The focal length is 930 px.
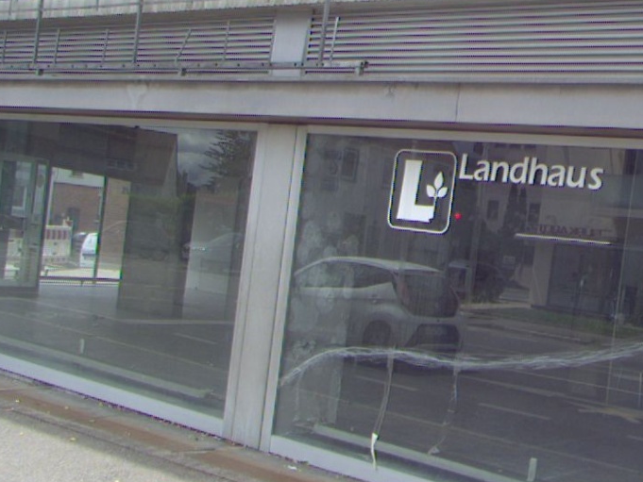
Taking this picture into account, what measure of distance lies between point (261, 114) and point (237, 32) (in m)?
1.00

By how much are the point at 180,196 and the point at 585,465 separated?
936 cm

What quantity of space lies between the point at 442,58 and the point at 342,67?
0.67 meters

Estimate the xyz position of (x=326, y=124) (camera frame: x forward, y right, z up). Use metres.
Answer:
(6.56, 0.06, 0.76)

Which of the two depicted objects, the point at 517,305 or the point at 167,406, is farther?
the point at 517,305

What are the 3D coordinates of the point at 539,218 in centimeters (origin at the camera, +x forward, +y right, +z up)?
(1859, 443, 45)

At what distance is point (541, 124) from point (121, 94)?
12.3 feet

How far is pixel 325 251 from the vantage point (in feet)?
22.8

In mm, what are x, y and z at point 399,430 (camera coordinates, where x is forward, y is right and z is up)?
(7456, 630, -1470)

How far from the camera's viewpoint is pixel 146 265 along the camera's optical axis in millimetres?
15137

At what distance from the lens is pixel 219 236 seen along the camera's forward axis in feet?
72.0

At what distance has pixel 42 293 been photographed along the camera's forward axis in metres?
16.7

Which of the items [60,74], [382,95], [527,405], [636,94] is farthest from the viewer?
[527,405]

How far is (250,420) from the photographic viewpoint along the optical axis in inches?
271

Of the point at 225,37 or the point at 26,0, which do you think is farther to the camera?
the point at 26,0

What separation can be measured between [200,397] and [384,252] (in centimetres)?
611

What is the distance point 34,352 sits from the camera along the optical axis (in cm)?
920

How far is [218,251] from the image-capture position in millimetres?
21967

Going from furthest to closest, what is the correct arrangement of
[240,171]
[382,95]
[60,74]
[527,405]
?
1. [240,171]
2. [527,405]
3. [60,74]
4. [382,95]

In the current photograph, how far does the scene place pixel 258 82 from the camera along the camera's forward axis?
6.56 meters

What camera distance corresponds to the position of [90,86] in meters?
7.93

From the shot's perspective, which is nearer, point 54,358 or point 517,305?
point 54,358

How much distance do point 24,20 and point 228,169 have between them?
574cm
